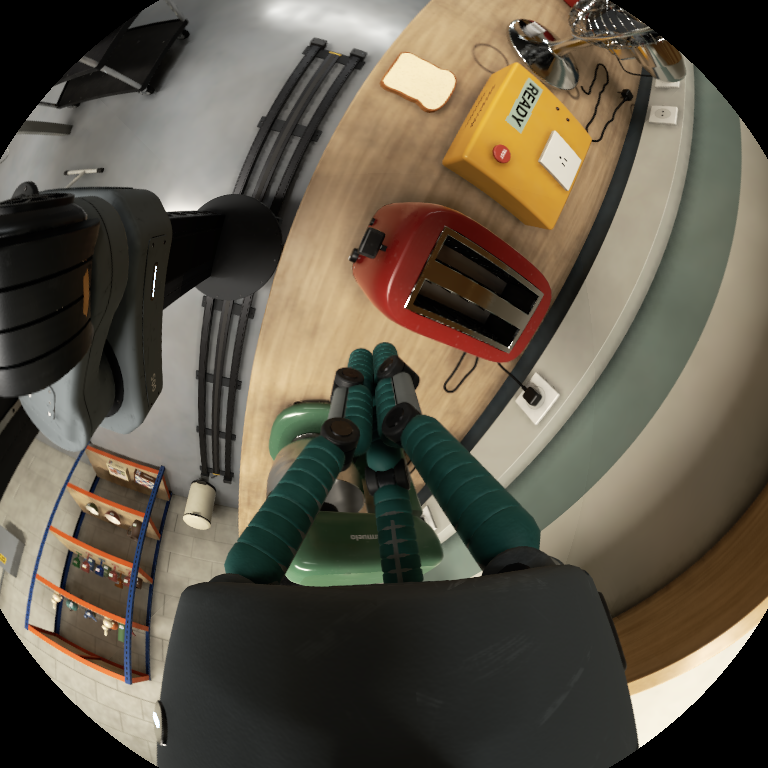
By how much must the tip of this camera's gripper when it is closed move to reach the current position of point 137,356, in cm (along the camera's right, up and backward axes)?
(-25.5, 2.0, -3.1)

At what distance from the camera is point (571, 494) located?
441mm

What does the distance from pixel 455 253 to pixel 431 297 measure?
7.3 cm

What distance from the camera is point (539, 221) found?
1.171ft

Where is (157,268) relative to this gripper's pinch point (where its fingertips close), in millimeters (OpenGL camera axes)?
(-226, 109, -20)

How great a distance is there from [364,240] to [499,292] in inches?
9.33

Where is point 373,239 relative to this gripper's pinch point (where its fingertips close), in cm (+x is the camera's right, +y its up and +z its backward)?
(-0.6, 14.9, -9.8)

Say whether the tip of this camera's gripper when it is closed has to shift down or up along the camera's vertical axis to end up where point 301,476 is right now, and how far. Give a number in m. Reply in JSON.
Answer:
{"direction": "down", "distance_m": 0.038}

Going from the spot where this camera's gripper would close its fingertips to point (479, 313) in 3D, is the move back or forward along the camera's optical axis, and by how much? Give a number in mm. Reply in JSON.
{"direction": "forward", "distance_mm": 231}

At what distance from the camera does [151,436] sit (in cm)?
146.9

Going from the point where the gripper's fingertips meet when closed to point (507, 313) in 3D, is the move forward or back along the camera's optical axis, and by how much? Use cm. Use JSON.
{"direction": "forward", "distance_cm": 15.7}

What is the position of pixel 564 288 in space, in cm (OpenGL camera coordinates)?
(44.6, 23.6, -53.0)

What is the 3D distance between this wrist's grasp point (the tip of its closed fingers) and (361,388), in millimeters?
41

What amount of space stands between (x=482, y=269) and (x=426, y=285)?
0.093m

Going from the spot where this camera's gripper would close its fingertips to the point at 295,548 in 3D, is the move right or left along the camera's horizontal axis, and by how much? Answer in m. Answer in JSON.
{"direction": "left", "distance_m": 0.018}

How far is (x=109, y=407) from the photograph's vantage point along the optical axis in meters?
0.188

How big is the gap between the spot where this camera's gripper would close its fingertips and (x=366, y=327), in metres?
0.349

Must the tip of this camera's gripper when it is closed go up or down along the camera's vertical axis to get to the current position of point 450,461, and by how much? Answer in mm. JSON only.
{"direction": "down", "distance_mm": 30}

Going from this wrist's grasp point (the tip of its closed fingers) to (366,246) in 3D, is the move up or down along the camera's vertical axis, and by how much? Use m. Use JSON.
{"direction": "up", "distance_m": 0.141}

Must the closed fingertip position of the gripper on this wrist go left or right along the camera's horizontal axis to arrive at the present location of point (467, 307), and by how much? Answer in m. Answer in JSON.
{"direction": "right", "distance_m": 0.134}
